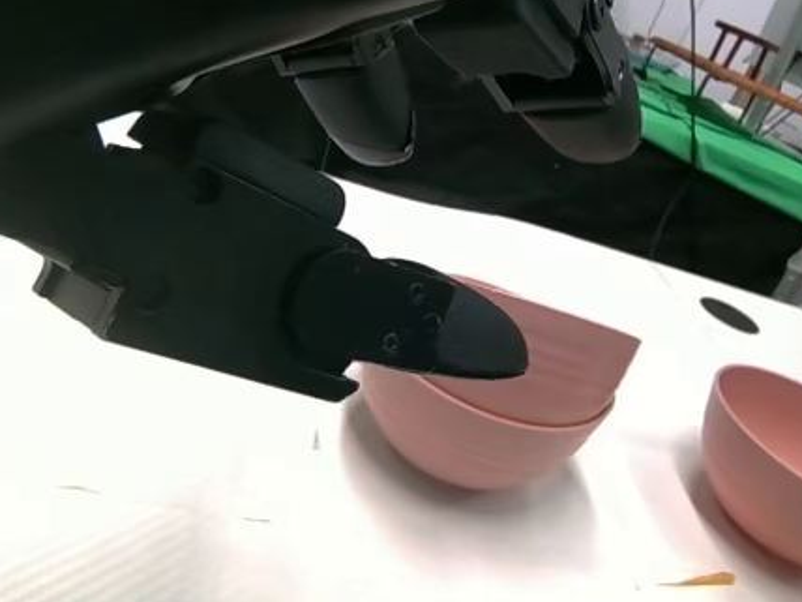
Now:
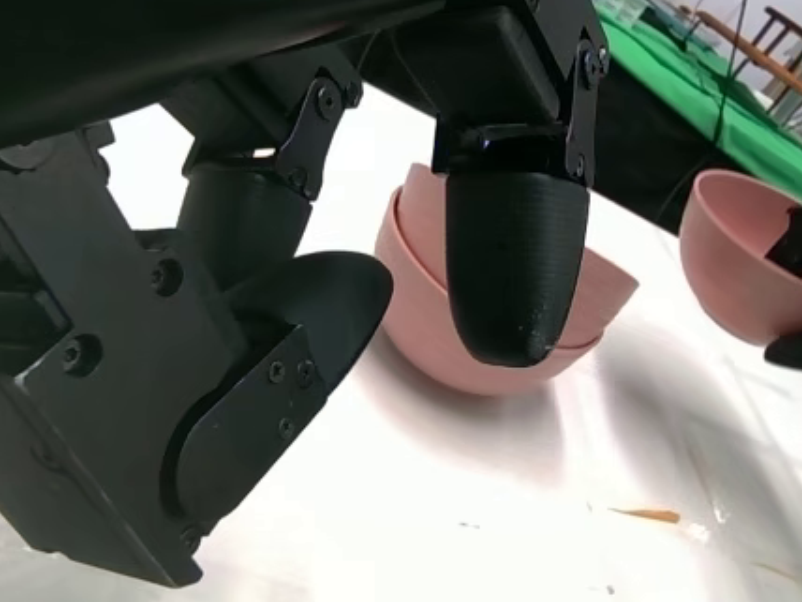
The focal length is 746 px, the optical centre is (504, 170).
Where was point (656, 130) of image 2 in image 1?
[633, 163]
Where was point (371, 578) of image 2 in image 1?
out of view
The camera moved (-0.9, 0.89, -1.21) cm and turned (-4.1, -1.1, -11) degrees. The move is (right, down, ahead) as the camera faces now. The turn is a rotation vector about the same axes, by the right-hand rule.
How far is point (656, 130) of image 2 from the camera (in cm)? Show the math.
Match in image 1: (633, 163)
Lens distortion: small
Without the rotation = (633, 163) rotated by (4.1, 1.1, 11) degrees = (652, 136)
Disparity in y = 136 - 130 = 6 px, too small to triangulate
Estimated depth ≈ 105.7 cm
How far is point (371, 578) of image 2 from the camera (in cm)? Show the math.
Match in image 1: out of view, so can't triangulate
Estimated depth ≈ 23.4 cm
